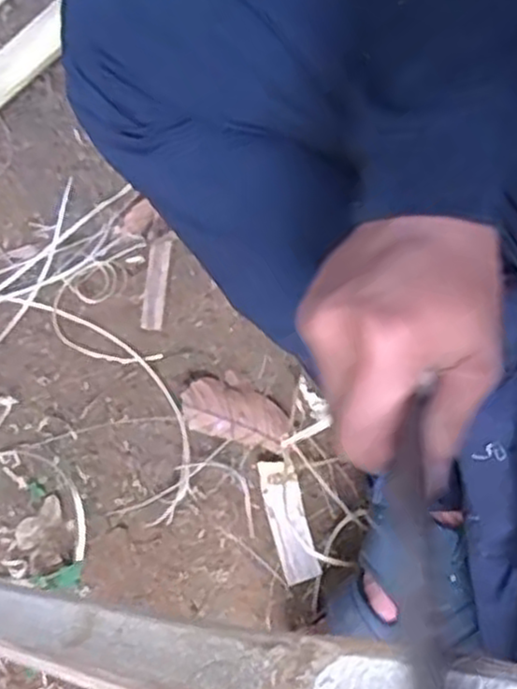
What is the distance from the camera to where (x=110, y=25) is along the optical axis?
471 mm

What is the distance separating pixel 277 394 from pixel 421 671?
41.3 cm

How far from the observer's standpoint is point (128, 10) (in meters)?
0.467

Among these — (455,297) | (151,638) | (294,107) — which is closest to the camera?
(455,297)

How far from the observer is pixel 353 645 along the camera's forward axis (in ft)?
0.849

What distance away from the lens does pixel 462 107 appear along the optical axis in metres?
0.300

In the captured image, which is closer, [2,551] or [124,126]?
[124,126]

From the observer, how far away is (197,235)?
51.0 cm

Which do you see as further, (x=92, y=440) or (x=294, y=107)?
(x=92, y=440)

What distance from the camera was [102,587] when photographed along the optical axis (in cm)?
63.2

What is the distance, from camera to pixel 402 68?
31.4cm

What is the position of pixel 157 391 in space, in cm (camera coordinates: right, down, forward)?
(-8.4, 3.9, 65.4)

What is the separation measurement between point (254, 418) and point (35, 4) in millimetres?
448

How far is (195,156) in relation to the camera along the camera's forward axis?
0.476 meters

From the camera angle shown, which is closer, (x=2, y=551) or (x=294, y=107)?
(x=294, y=107)

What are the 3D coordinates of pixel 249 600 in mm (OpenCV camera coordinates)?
(-6, 207, 618)

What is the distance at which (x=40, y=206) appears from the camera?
68.0 centimetres

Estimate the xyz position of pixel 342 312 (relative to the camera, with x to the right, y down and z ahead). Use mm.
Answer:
(32, -12, 282)

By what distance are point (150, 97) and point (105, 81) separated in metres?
0.035

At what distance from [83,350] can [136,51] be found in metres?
0.277

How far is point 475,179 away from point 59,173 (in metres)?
0.472

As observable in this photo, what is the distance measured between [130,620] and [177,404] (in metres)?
0.290

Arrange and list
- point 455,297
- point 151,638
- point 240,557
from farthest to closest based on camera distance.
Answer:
1. point 240,557
2. point 151,638
3. point 455,297
